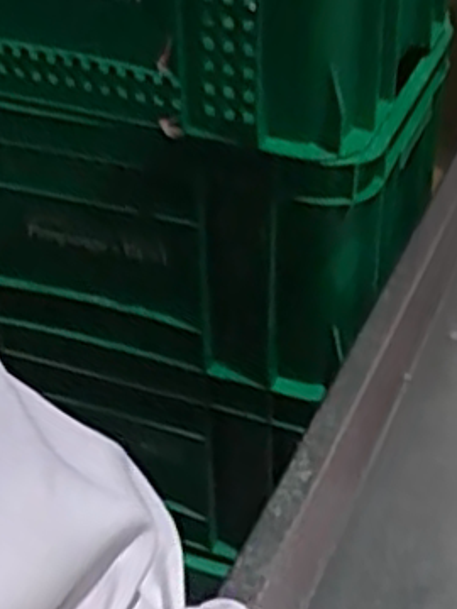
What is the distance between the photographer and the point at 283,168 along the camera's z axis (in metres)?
0.853

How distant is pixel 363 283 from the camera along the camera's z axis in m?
0.940

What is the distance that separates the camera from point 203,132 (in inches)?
34.20

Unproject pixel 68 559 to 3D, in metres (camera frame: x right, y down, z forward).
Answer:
(-0.048, 0.077, 0.319)

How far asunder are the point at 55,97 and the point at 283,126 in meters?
0.217

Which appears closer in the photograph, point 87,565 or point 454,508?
point 87,565

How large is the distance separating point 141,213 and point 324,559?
0.372 meters

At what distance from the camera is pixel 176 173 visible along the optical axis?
0.900 m

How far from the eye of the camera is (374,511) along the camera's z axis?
76.9 centimetres

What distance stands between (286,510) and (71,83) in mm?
416

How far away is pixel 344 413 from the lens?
806 millimetres

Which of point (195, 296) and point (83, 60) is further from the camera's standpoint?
point (195, 296)

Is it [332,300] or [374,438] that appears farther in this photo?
[332,300]

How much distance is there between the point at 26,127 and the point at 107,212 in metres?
0.106

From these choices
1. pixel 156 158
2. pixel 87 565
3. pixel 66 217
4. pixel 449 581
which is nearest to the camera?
pixel 87 565

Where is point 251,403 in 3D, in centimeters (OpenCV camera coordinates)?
(2.2, 9.5, 100.8)

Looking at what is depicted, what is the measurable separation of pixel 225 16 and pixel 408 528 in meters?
0.410

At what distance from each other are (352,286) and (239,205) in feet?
0.420

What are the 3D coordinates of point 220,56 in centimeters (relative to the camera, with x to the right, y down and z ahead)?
(-0.6, -19.7, 82.4)

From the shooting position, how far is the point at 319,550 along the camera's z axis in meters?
0.723

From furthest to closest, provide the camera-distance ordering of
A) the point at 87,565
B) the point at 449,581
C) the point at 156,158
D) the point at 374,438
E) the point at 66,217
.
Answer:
1. the point at 66,217
2. the point at 156,158
3. the point at 374,438
4. the point at 449,581
5. the point at 87,565

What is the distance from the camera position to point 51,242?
101.4 centimetres

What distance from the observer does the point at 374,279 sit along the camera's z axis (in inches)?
37.80
